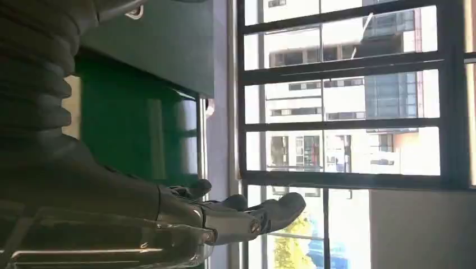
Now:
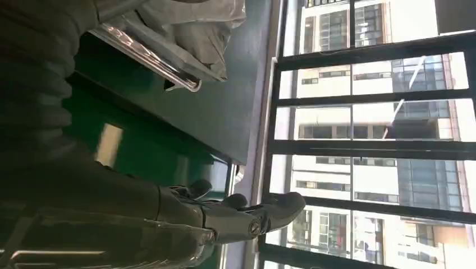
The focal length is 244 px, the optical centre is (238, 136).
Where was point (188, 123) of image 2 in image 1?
[141, 56]
